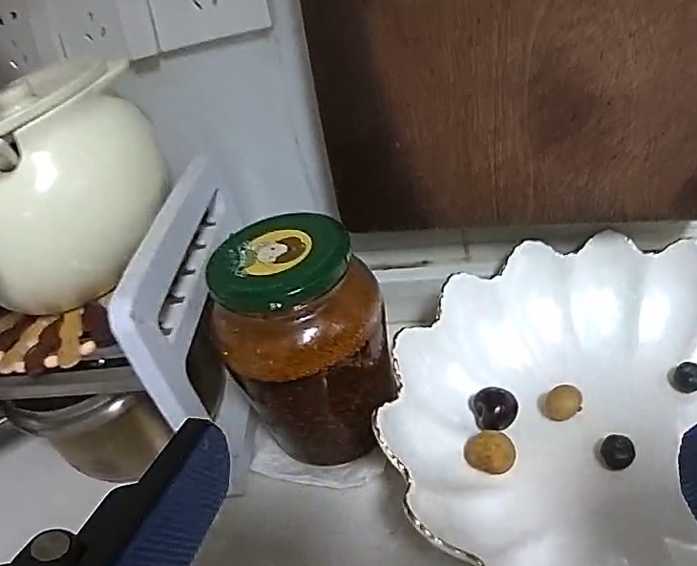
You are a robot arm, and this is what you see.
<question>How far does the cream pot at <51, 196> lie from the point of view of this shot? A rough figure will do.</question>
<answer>0.29m</answer>
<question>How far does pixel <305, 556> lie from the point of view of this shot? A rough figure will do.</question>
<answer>0.33m</answer>
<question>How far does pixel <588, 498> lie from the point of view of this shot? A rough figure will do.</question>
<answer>0.30m</answer>
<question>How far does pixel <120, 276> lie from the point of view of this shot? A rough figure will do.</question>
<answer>0.34m</answer>
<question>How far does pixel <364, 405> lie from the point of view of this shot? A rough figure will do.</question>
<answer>0.34m</answer>
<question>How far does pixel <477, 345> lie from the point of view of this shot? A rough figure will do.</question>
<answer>0.38m</answer>
